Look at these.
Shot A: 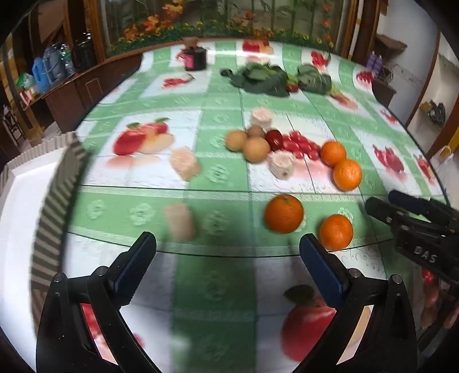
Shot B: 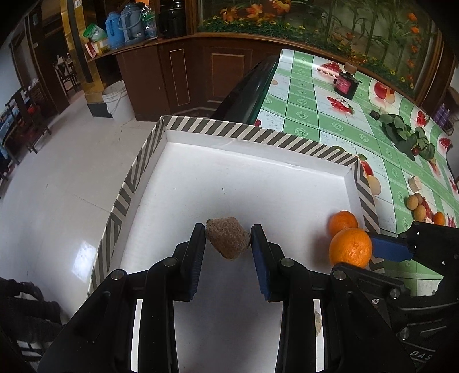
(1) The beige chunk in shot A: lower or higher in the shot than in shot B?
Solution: higher
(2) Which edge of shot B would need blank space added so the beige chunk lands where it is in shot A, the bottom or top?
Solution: bottom
